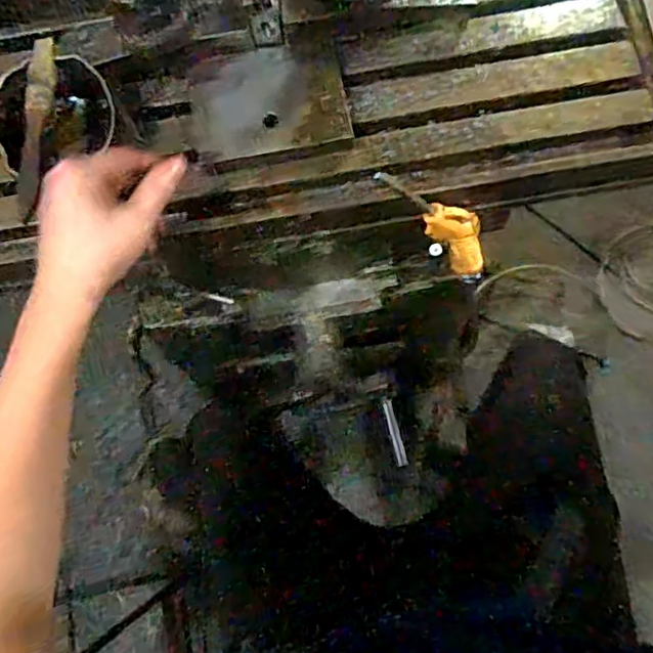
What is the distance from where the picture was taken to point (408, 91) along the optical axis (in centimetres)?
52.4

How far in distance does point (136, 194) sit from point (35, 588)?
0.252 m

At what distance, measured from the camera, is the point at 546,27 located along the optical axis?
546mm

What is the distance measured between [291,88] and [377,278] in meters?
0.233

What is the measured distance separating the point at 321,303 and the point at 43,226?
0.329 m

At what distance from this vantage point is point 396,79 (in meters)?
0.529

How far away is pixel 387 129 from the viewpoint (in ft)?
1.692

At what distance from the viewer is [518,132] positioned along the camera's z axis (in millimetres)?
518

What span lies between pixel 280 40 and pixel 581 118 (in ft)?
0.862

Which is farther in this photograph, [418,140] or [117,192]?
[418,140]

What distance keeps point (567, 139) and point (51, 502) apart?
486mm

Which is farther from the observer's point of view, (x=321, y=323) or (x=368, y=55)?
(x=321, y=323)

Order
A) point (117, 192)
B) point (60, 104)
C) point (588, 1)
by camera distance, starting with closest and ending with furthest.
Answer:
point (117, 192)
point (60, 104)
point (588, 1)

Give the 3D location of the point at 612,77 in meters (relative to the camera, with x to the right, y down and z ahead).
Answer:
(0.241, -0.210, 0.511)

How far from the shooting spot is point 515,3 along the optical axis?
549 mm

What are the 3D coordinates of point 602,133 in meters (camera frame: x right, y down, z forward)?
(0.234, -0.163, 0.513)

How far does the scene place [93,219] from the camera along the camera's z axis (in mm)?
372

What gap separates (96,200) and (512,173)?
0.353 meters

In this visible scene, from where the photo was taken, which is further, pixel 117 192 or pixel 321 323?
pixel 321 323

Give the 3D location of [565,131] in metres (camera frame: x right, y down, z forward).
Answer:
(0.203, -0.165, 0.514)

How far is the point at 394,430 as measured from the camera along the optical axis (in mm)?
687

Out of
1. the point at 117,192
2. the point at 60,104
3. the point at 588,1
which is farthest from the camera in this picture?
the point at 588,1

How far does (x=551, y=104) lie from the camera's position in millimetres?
506
